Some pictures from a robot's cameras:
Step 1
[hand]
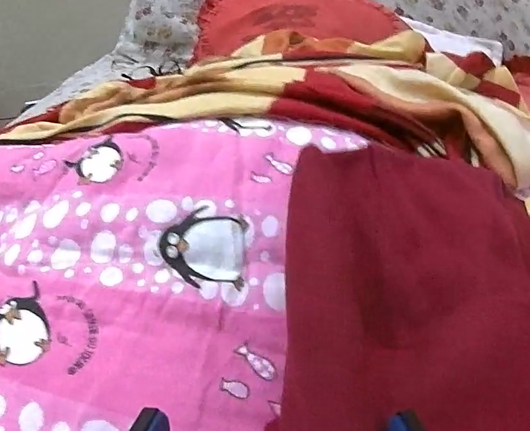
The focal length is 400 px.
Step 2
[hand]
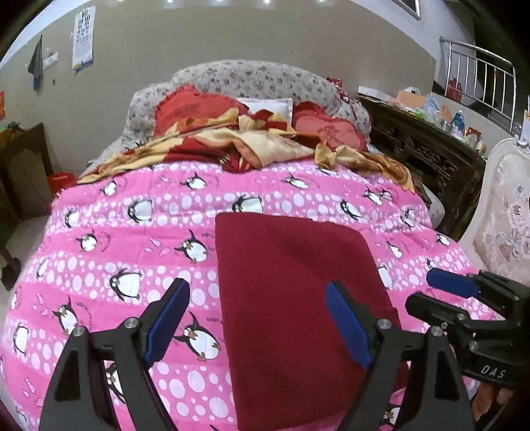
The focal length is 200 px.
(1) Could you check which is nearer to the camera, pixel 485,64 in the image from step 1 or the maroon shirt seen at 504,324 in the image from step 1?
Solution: maroon shirt seen at 504,324 in the image from step 1
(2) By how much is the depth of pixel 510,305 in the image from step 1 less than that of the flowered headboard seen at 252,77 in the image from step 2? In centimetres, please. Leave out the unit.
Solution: 60.9
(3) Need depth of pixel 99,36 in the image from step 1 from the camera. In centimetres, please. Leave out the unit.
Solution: 108.1
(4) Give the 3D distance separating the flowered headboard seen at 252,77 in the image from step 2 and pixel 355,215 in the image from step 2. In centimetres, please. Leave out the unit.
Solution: 84.4
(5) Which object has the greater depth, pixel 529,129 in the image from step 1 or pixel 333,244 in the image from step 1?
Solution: pixel 529,129 in the image from step 1
